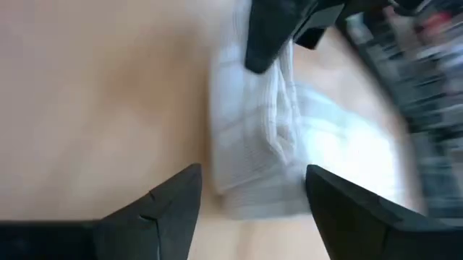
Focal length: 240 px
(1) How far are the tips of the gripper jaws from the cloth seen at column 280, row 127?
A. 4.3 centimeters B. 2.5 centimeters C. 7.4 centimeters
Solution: B.
